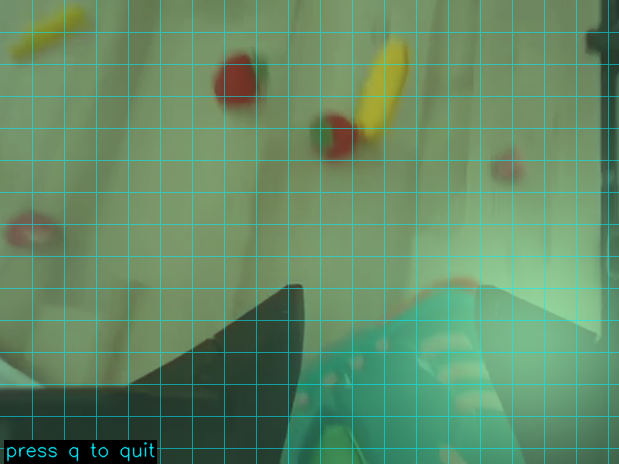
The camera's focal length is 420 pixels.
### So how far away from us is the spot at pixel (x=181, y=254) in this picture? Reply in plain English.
It's about 34.1 cm away.

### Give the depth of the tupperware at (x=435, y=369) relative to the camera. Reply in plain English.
It's roughly 33.5 cm from the lens.

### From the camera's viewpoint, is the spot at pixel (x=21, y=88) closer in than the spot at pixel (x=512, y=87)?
Yep

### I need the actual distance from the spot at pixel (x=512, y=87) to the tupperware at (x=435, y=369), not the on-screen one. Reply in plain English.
About 29.6 cm apart.

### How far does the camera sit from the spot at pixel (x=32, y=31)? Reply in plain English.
Approximately 35.8 cm.

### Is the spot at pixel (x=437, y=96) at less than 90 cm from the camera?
Yep

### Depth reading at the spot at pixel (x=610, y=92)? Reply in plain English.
42.9 cm, roughly.

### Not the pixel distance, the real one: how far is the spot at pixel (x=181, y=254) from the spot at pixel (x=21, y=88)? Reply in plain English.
About 18.4 cm, straight-line.

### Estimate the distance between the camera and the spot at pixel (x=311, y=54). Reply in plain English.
39.3 cm or so.

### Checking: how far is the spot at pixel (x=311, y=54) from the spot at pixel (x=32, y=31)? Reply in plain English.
I get 22.6 cm.

